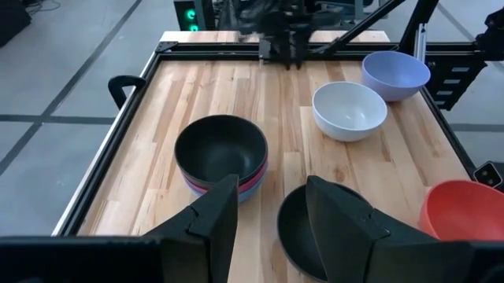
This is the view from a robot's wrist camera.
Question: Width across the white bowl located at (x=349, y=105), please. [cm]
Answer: around 14.8 cm

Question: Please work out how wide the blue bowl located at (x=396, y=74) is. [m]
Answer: around 0.151 m

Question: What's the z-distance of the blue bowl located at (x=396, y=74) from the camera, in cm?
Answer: around 65.2 cm

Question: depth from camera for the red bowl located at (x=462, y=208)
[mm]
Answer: around 415 mm

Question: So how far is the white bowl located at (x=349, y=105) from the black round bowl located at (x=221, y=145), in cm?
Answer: around 31.3 cm

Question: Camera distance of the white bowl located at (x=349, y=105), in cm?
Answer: around 58.9 cm

